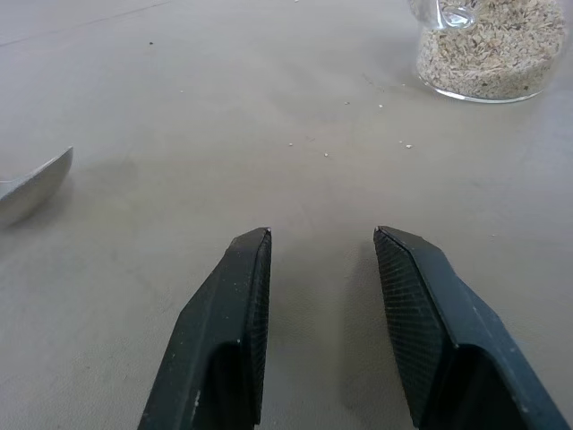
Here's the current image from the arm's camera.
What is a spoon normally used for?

It is normally used for scooping, stirring or eating food.

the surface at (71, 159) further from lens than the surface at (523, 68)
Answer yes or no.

No.

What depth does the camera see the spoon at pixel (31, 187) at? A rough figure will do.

Approx. 11 centimeters.

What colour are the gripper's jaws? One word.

Black

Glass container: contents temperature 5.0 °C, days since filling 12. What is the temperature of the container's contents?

The contents are at 5.0 °C.

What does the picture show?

A gripper's two dark jaws are over a grey surface, with part of a metal spoon on the left and a clear glass container of small pale grains at the top right.

